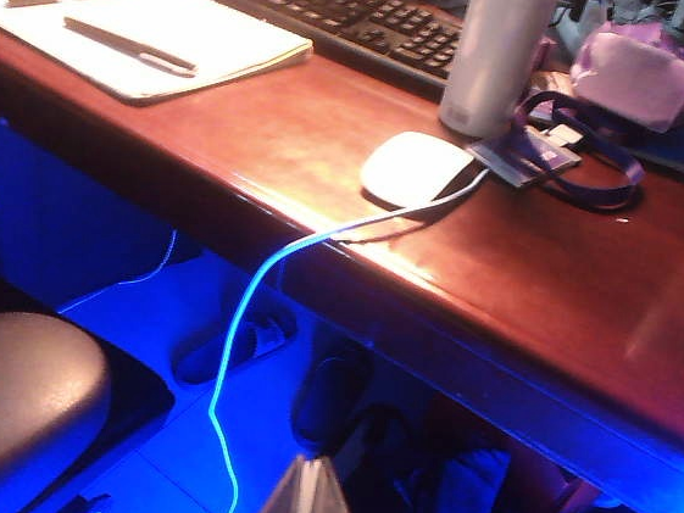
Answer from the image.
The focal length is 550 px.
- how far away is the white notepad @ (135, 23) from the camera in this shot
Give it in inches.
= 20.6
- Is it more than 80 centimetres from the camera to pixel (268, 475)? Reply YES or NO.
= YES
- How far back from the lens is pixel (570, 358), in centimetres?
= 28.8
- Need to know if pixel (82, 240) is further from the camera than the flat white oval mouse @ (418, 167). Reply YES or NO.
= YES
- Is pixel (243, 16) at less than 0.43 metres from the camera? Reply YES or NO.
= NO
